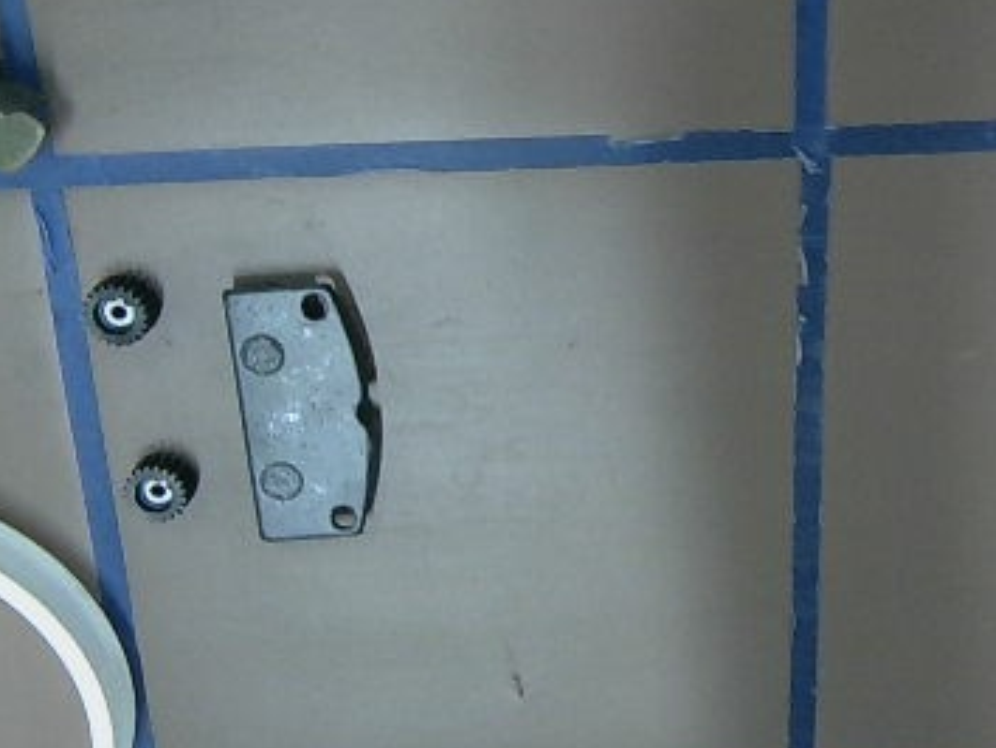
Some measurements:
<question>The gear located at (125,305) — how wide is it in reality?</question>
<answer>About 24 mm</answer>
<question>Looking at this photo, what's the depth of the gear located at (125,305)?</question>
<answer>About 412 mm</answer>
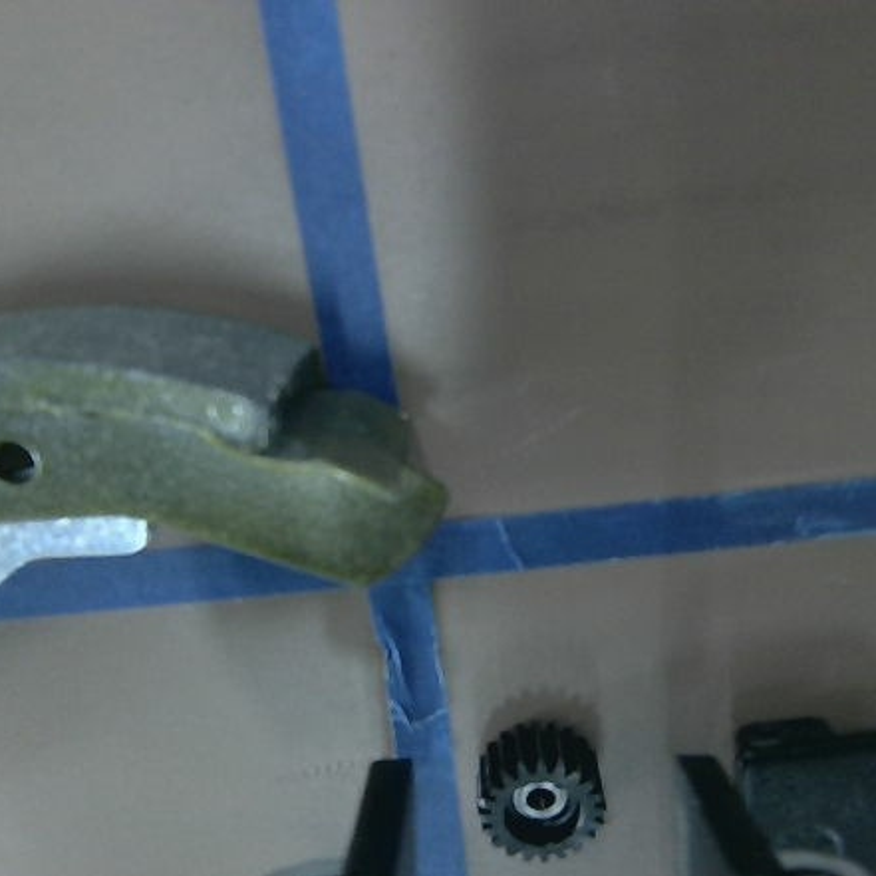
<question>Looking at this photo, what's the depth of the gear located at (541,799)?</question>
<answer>About 160 mm</answer>
